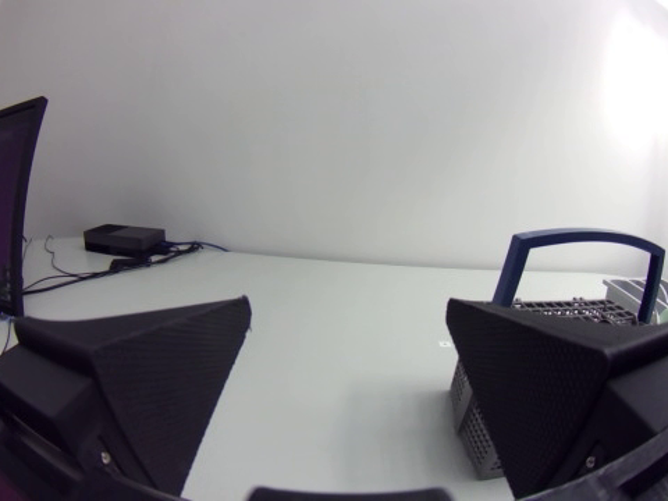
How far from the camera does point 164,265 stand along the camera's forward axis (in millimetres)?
689

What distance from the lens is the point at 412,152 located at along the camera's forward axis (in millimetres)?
731

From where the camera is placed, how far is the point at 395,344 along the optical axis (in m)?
0.445

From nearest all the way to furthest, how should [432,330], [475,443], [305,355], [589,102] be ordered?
[475,443]
[305,355]
[432,330]
[589,102]

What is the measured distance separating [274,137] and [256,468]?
0.711 m

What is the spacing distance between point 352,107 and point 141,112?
0.629 meters

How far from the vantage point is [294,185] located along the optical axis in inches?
30.71

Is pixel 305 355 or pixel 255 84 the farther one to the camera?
pixel 255 84

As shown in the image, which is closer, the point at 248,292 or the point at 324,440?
the point at 324,440

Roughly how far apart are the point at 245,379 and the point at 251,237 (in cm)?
52.9

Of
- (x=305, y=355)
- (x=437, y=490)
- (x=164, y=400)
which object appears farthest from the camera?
(x=305, y=355)

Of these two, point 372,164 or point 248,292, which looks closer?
point 248,292

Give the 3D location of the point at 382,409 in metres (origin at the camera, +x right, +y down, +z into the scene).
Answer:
(0.050, 0.175, 0.312)

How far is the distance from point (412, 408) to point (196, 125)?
81.4 cm

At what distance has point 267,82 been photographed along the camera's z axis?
0.706 metres

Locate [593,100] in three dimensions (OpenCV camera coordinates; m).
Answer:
(0.783, -0.437, 0.628)

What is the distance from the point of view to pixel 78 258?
0.648 metres

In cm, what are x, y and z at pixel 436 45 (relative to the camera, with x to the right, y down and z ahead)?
(25.5, -51.5, 64.2)

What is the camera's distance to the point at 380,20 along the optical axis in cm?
63.5

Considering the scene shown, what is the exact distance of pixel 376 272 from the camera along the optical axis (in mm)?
750

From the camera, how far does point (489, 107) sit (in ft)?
2.226

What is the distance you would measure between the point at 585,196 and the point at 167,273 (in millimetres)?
1150

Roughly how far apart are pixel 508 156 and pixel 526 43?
1.127ft
